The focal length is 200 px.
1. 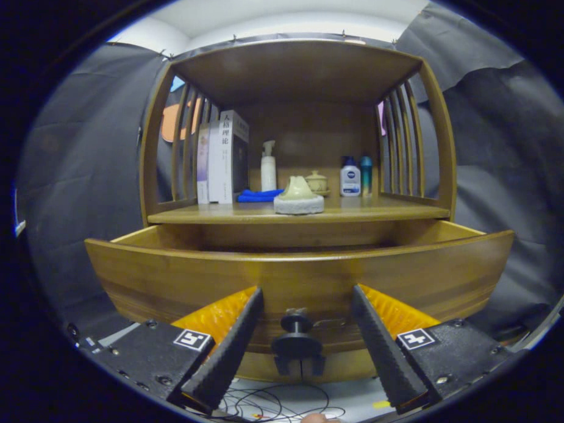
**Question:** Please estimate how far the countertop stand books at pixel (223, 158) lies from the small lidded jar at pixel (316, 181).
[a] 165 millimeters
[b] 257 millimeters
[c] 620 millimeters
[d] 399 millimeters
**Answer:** b

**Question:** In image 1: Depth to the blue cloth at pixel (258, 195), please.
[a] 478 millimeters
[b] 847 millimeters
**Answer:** a

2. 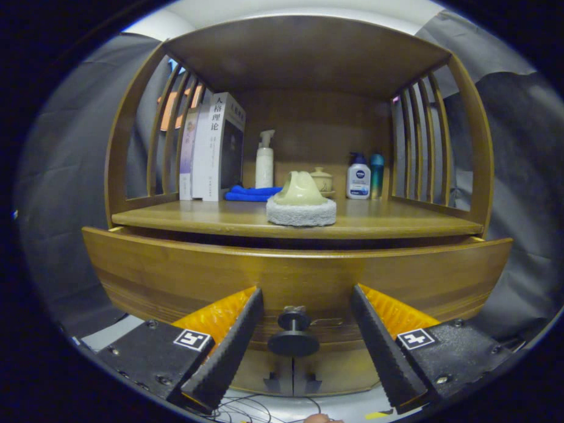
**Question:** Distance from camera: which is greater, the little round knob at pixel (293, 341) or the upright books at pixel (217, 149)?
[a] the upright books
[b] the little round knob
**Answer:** a

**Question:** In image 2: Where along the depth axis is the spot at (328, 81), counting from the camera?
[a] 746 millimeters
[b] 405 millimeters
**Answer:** b

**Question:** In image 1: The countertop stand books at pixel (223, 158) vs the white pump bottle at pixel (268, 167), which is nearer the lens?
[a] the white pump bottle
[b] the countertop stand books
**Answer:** b

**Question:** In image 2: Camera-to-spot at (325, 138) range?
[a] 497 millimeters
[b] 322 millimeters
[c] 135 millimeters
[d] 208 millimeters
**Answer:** a

